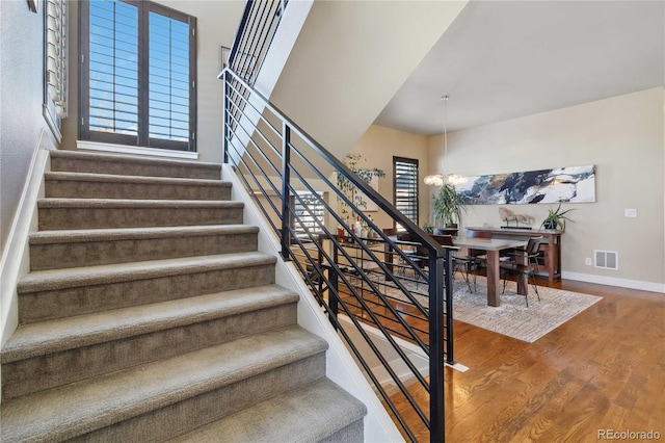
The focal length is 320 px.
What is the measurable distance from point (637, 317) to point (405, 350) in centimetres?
289

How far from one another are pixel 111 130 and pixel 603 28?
16.8 feet

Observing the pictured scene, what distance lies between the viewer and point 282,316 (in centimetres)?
159

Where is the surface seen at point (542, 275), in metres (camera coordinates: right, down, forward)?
(3.72, 0.95, 5.59)

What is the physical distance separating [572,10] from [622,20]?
2.03 feet

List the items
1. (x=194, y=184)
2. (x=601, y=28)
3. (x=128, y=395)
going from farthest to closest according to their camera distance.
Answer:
(x=601, y=28)
(x=194, y=184)
(x=128, y=395)

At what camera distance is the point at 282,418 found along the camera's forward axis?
115 centimetres

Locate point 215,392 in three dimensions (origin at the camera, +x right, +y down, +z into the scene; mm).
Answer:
(-426, 623, 1153)

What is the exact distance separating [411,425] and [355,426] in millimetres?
719

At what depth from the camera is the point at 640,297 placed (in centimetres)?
427

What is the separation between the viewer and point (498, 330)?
3064 mm

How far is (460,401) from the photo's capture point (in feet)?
6.31

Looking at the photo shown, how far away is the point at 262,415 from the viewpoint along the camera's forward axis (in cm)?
118

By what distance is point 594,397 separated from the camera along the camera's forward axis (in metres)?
1.96

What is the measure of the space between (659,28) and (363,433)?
4590 millimetres

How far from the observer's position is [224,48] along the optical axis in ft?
12.9

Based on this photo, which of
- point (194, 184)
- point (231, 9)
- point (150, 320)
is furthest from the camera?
point (231, 9)

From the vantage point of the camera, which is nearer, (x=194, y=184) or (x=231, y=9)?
(x=194, y=184)

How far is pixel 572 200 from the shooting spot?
17.6 ft

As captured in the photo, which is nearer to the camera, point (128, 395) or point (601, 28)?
point (128, 395)

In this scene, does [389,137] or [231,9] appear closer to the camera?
[231,9]

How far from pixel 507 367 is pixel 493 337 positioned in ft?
1.90

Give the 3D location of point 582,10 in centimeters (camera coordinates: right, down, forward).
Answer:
(227, -191, 287)
